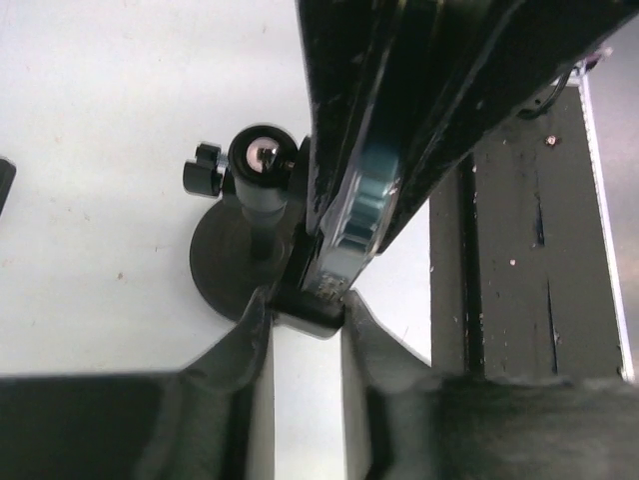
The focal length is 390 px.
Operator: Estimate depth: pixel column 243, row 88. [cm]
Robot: 36.4 centimeters.
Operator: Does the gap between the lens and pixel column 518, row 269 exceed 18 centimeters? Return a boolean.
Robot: True
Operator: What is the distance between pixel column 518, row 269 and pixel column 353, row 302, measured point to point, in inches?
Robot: About 10.4 inches, straight-line.
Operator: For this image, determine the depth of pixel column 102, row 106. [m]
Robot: I'd say 0.345 meters.
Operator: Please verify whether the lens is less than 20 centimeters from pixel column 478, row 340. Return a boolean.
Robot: False
